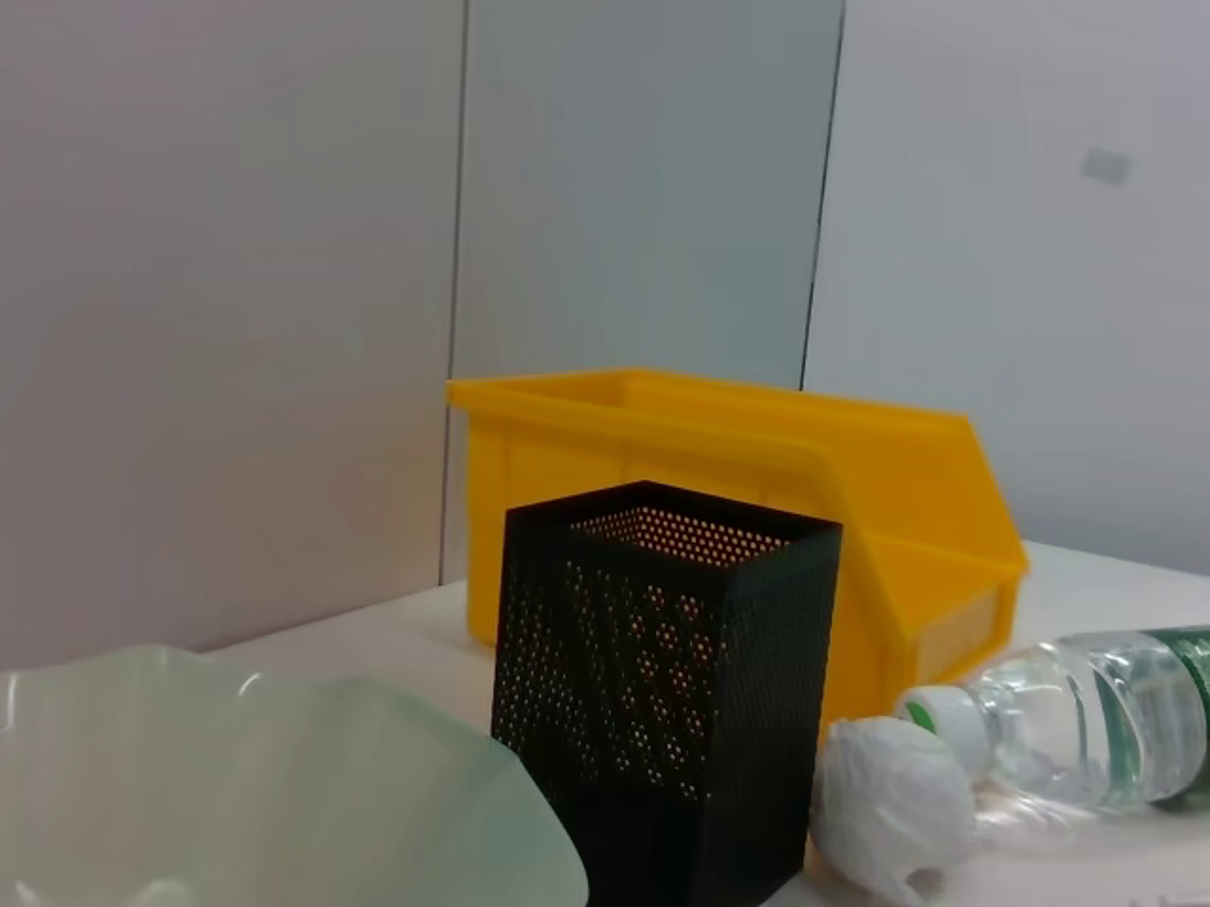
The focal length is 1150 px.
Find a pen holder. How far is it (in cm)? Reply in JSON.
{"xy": [662, 701], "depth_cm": 29.5}
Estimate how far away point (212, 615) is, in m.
0.498
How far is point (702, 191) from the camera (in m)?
0.751
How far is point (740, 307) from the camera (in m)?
0.821
